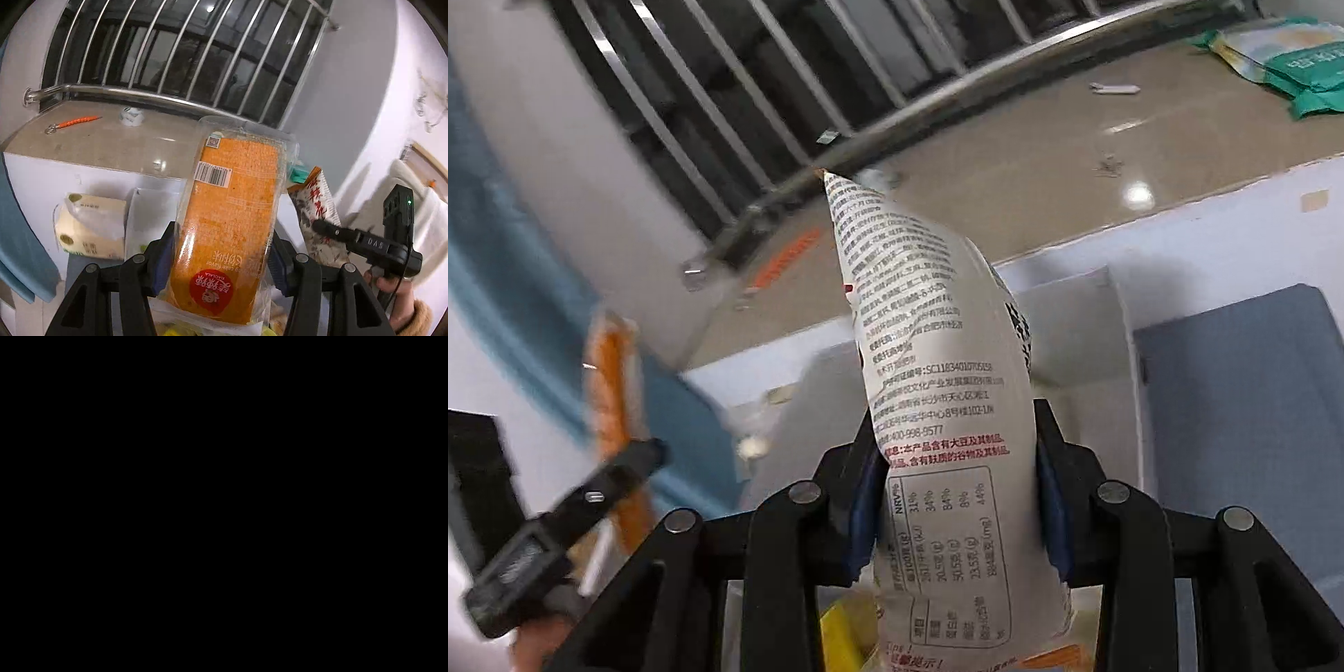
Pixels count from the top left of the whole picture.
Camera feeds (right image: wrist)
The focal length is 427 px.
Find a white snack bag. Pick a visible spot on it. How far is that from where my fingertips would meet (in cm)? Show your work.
Where the fingertips would meet: at (958, 418), depth ≈ 12.9 cm
White snack bag: at (942, 378), depth ≈ 9.0 cm
Forward = object depth - fingertip depth = 9.0 - 12.9 = -3.9 cm
Right of the fingertips ≈ -0.4 cm
Down from the fingertips ≈ -2.0 cm
Straight-line distance = sqrt(forward^2 + right^2 + down^2) = sqrt((-3.9)^2 + (-0.4)^2 + (-2.0)^2) = 4.4 cm
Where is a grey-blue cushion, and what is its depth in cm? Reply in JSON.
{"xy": [1253, 419], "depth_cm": 24.1}
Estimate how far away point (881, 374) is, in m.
0.096
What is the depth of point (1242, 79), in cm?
36.6
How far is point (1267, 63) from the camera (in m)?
0.322
